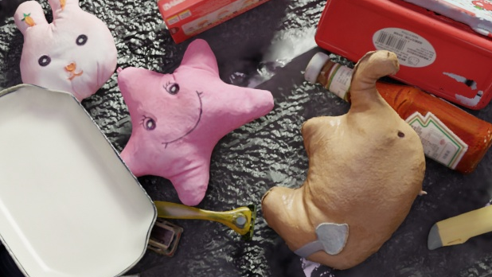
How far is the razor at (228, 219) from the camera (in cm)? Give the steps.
Edges: (153, 202), (253, 224)
True size across the view ≈ 11.5 cm
Size in the image = √((253 − 153)² + (224 − 202)²) = 102 px
Focal length ≈ 730 px
Depth = focal length × true size / size in the image = 730 × 11.5 / 102 = 82.3 cm
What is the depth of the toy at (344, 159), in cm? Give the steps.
Edges: (398, 61), (263, 215)
True size across the view ≈ 21.4 cm
Size in the image = √((398 − 263)² + (215 − 61)²) = 205 px
Depth = focal length × true size / size in the image = 730 × 21.4 / 205 = 76.2 cm
